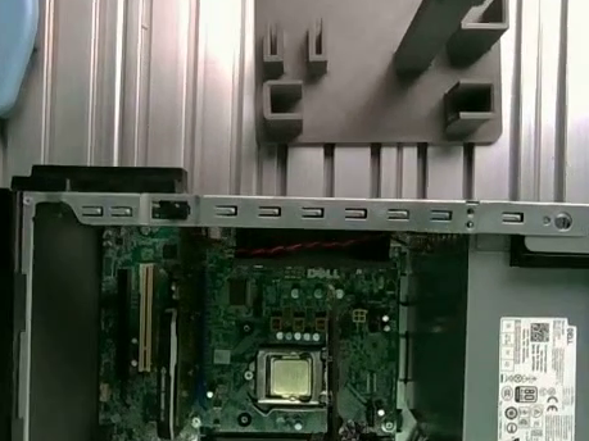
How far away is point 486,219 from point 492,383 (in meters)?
0.09

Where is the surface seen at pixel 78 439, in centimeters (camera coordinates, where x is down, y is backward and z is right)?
(15.7, -35.5, -15.5)

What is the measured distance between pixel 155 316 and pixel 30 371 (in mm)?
138

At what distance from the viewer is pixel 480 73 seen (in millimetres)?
434

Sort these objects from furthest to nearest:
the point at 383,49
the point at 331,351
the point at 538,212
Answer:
the point at 383,49 > the point at 331,351 > the point at 538,212

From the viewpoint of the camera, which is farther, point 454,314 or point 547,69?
point 547,69

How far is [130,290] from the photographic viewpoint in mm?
409

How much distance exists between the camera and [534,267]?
26.3 centimetres

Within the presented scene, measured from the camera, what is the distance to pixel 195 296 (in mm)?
381

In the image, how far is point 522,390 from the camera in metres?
0.27

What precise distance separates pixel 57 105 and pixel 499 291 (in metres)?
0.38

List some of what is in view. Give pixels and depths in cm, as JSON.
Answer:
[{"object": "motherboard", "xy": [266, 313], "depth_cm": 41.3}]

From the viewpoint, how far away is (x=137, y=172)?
29.8cm

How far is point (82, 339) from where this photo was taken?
36.5 centimetres

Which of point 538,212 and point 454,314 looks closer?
point 538,212

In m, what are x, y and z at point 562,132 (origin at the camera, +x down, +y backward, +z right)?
(-0.076, -0.438, 0.231)

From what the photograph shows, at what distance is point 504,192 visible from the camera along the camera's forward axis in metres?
0.43

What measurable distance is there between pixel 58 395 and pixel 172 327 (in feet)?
0.27
